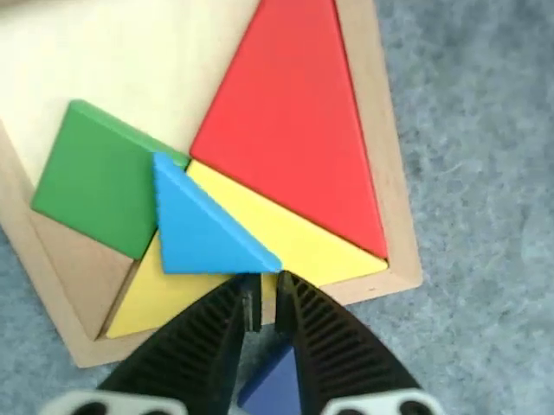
Question: Give me the depth of the red triangle near (290, 130). I need it in cm.
Answer: approx. 10.9 cm

Question: Please report the distance between the lens and the small blue triangle near (194, 229). I need it in cm.
Answer: approx. 11.0 cm

Question: what is distance of the tan triangle near (89, 270) to the camera
I need it in cm.
Answer: approx. 12.3 cm

Question: How far does the camera sit from the spot at (429, 225), in cm?
Answer: approx. 12.9 cm

Question: What distance separates the yellow triangle near (312, 247) from the camera, in cm?
Answer: approx. 12.1 cm

